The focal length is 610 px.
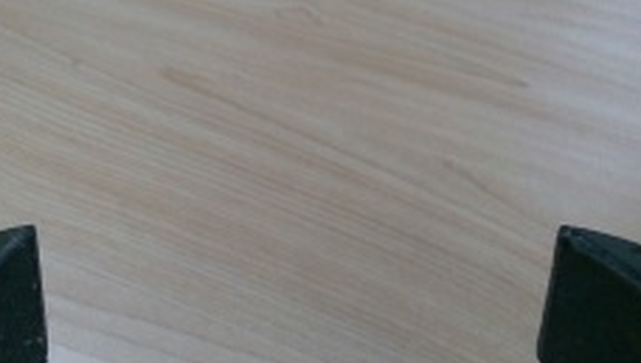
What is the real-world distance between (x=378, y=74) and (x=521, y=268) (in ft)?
0.325

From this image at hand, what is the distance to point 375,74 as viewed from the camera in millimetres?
266

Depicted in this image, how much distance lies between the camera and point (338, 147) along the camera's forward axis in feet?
0.784

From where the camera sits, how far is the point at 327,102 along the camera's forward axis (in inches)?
9.91

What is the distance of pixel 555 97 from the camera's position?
276 mm

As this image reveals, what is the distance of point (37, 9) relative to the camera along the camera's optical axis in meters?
0.256

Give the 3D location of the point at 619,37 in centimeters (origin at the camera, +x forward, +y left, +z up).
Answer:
(30.8, -13.7, 6.6)

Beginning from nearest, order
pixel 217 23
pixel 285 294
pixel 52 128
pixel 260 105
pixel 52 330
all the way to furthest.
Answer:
pixel 52 330, pixel 285 294, pixel 52 128, pixel 260 105, pixel 217 23

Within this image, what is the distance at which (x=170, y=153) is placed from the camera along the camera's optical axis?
223 mm

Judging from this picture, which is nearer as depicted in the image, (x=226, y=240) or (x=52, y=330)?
(x=52, y=330)

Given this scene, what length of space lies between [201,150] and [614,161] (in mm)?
164

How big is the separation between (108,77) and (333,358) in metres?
0.141

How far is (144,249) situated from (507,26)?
19.9 centimetres

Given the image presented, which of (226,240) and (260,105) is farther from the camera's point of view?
(260,105)

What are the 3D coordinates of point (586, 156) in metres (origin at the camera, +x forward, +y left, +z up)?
(0.259, -0.104, 0.009)

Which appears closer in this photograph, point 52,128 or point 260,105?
point 52,128

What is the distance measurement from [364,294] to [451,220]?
4.6 centimetres

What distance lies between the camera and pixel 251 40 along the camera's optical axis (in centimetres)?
26.6

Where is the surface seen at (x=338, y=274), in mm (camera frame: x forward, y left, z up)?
(206, -5, -31)

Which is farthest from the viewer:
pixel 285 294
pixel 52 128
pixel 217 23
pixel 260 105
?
pixel 217 23

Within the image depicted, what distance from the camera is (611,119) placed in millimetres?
274

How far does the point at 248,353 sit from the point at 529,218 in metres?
0.117

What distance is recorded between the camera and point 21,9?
0.834 ft
